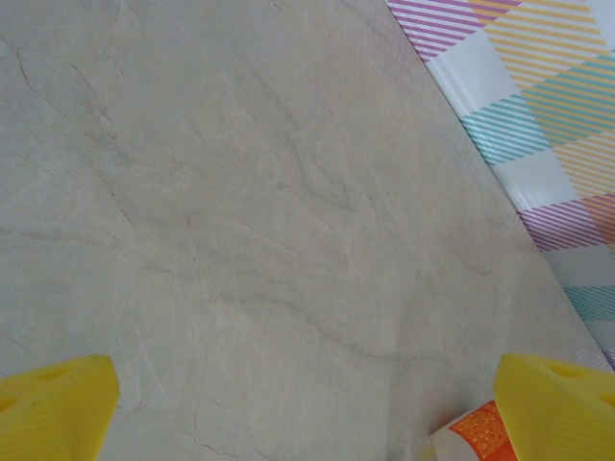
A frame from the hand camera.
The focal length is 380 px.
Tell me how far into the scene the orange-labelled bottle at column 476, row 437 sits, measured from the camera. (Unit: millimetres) 352 mm
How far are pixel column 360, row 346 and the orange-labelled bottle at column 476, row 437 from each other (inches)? 5.5 in
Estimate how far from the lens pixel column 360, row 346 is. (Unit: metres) 0.354 m
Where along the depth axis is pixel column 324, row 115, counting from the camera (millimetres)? 370 mm
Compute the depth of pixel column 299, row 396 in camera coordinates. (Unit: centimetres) 31.0 cm
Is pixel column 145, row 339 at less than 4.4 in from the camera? no
